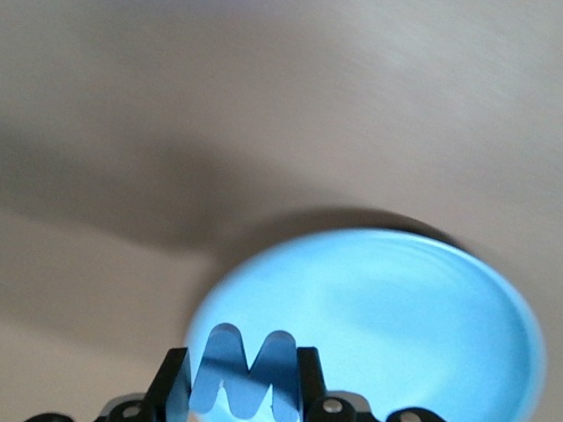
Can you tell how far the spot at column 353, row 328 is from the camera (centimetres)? 26.2cm
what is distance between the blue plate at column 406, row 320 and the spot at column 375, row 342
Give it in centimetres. 2.4cm
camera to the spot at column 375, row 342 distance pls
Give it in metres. 0.267m
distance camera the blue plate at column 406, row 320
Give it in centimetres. 26.0cm
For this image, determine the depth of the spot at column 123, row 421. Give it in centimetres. 11.0cm
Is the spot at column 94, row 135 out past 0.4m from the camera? nope
